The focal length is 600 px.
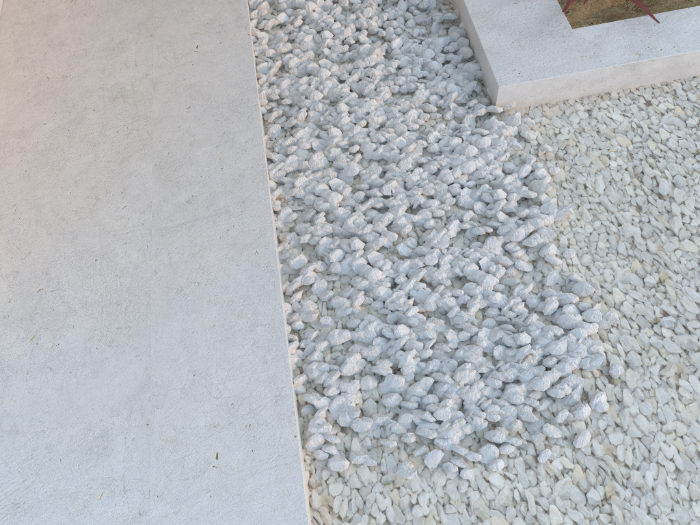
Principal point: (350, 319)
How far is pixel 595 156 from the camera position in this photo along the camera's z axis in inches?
79.7

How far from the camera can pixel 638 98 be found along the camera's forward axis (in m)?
2.13

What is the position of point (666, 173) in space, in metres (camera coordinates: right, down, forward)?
(1.03, -0.48, 1.96)

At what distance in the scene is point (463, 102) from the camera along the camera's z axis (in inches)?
85.8

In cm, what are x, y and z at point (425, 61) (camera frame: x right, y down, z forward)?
(28, -97, 227)

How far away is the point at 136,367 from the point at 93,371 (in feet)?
0.41

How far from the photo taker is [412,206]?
1.99 meters

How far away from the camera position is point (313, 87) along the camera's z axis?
2262 millimetres

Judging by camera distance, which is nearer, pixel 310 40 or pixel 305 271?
pixel 305 271

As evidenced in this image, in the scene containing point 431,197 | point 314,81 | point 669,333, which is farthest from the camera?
point 314,81

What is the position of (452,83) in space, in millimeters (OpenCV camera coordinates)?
(369, -851, 2178)

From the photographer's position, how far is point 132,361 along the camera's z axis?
68.9 inches

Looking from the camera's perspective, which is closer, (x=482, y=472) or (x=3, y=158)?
(x=482, y=472)

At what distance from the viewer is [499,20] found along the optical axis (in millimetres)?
2227

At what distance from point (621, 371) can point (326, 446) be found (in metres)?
0.82

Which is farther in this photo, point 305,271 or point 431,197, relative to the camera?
point 431,197

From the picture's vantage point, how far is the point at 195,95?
227 centimetres

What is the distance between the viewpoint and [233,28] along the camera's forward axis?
8.02 ft

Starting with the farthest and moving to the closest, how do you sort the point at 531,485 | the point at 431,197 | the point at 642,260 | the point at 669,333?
the point at 431,197 → the point at 642,260 → the point at 669,333 → the point at 531,485

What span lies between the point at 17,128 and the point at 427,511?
79.9 inches

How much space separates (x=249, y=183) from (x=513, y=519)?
1.33m

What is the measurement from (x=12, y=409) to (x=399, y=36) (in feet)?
6.34

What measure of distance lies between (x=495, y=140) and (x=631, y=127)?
475 millimetres
